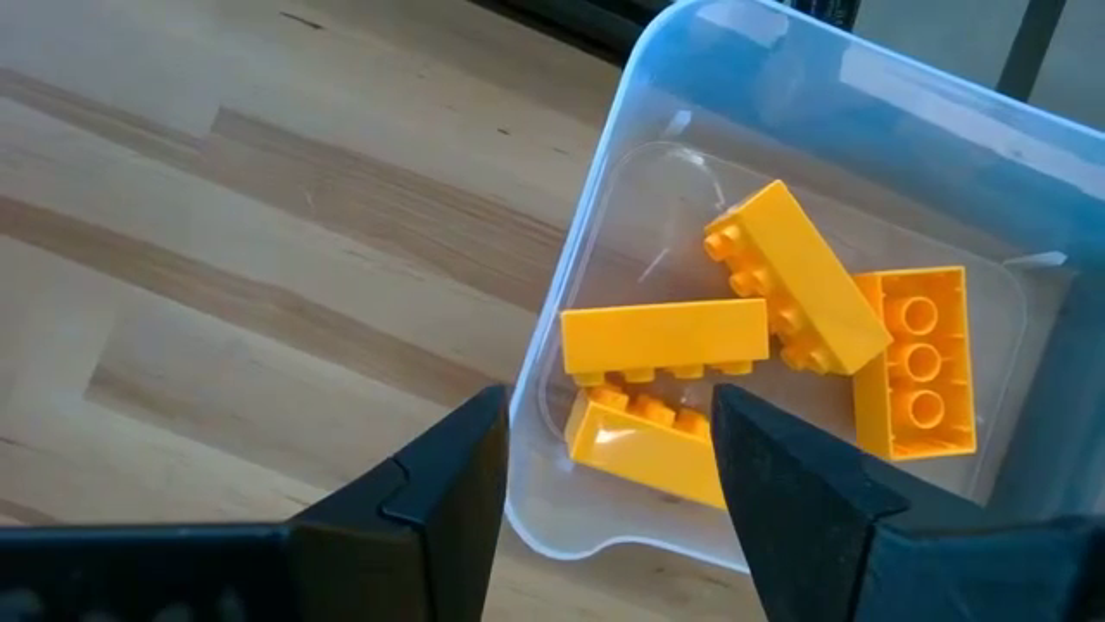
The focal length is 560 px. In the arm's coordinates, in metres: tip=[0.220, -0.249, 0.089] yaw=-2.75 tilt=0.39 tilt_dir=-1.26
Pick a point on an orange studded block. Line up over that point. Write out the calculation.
Orange studded block: at (643, 441)
Going straight down, the gripper lands at: (588, 380)
Error right in the image ≈ 0.018 m
Error up in the image ≈ -0.019 m
Image right, in the arm's axes = (cos(yaw), sin(yaw)) = (cos(-2.75), sin(-2.75)) = (-0.924, -0.382)
Image up, in the arm's axes = (-sin(yaw), cos(yaw)) = (0.382, -0.924)
Move = error right · image right + error up · image up = 0.018 · (-0.924, -0.382) + (-0.019) · (0.382, -0.924) = (-0.024, 0.011) m
Goal = tip + move = (0.220, -0.249) + (-0.024, 0.011) = (0.196, -0.238) m
Length of the move = √((-0.024)² + 0.011²) = 0.026 m
Lined up before the move (within 0.02 m)? 0.026 ≥ 0.02, so no
